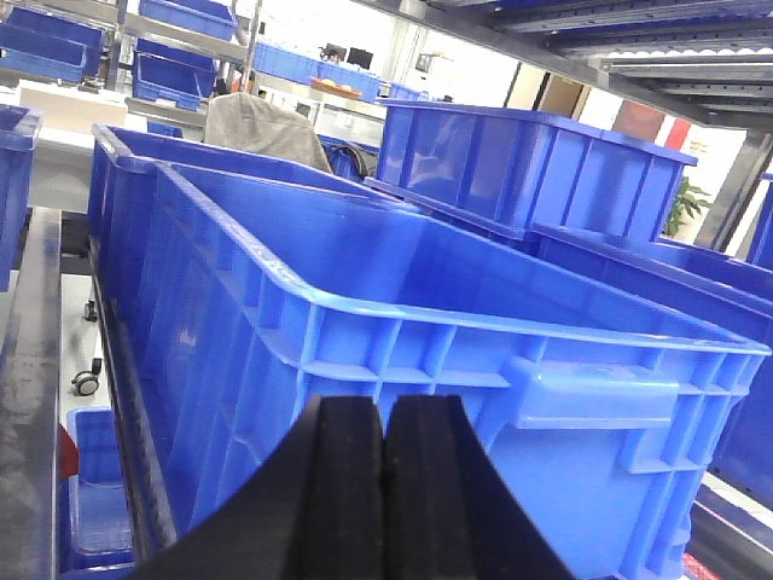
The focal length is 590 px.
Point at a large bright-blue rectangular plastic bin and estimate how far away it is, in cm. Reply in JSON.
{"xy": [503, 169], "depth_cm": 85.2}
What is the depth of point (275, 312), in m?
0.254
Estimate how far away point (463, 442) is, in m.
0.096
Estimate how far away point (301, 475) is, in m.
0.088
